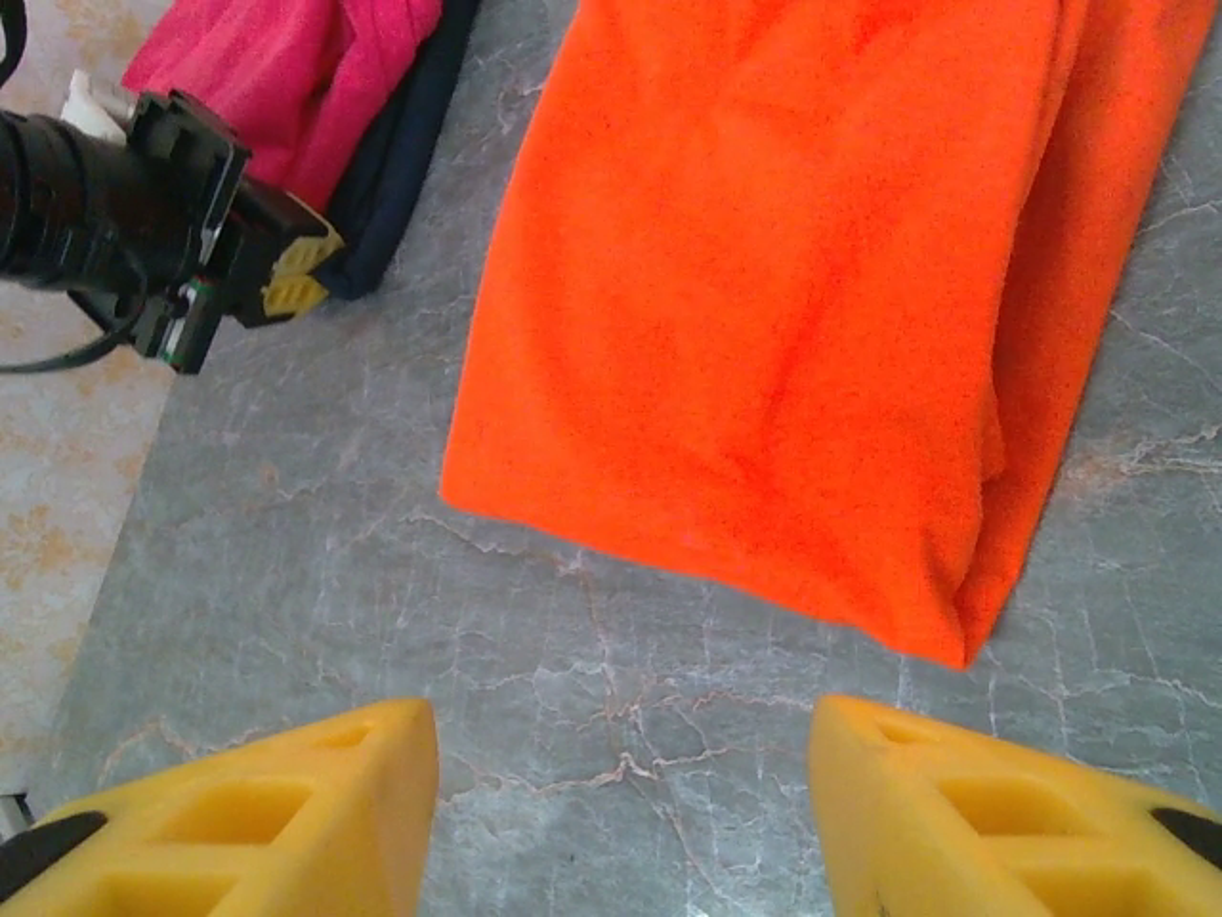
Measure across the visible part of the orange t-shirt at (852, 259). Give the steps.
Physical span ≈ 18.7 cm
Opposite edges: (520, 152), (1098, 339)
Span in the image = √((1098 − 520)² + (339 − 152)²) = 607 px
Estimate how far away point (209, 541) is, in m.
0.428
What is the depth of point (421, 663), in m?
0.297
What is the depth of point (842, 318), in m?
0.184
